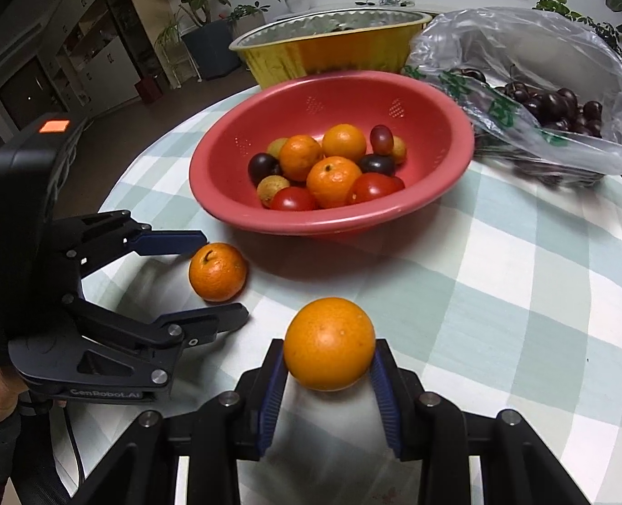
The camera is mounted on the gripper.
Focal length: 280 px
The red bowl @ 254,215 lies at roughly 132 mm from the camera.
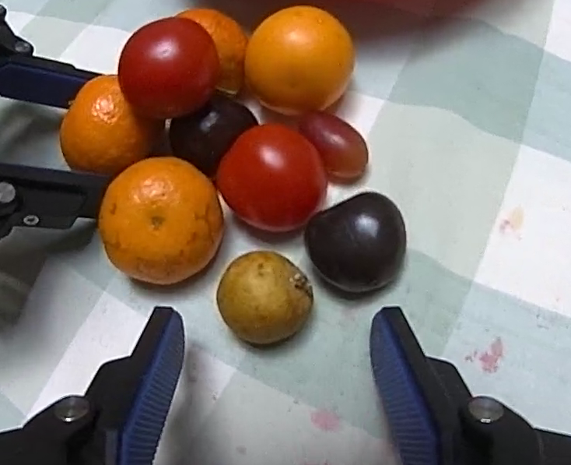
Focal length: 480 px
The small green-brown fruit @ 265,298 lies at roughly 119 mm from the camera.
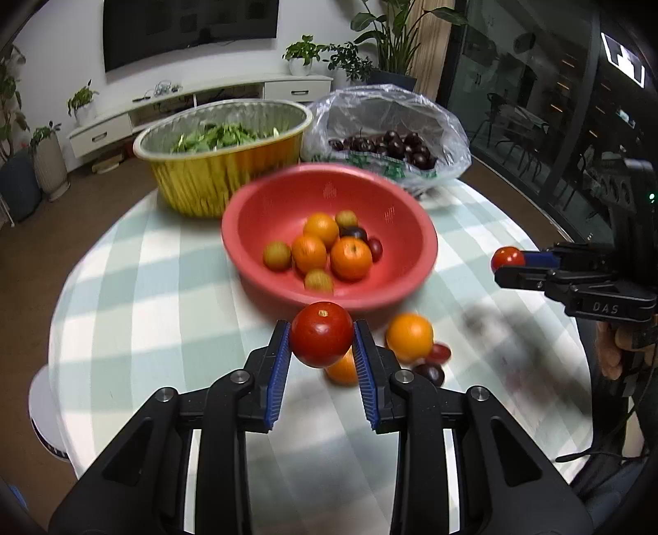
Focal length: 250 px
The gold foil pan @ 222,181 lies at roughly 249 mm from the camera.
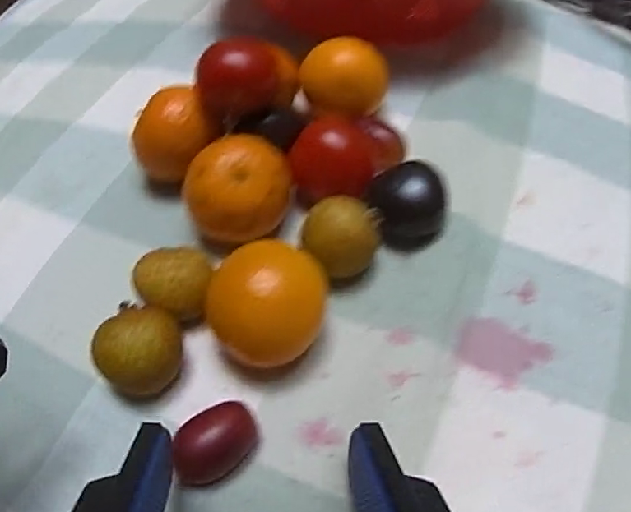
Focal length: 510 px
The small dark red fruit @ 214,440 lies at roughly 125 mm from the camera.
